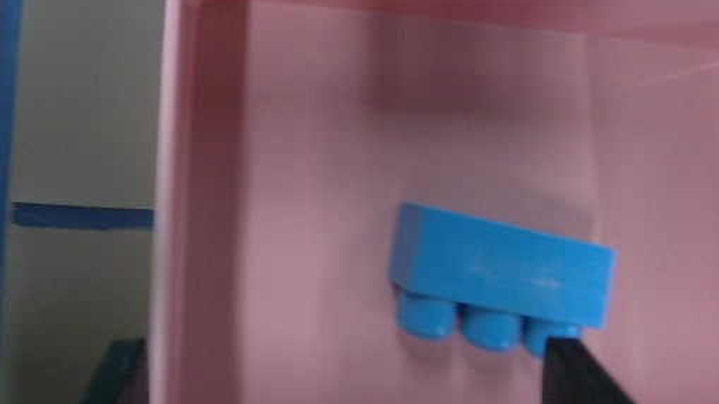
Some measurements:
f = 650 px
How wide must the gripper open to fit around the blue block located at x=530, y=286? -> about 2.2 inches
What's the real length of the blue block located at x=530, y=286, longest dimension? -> about 3.9 inches
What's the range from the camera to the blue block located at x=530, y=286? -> about 11.6 inches
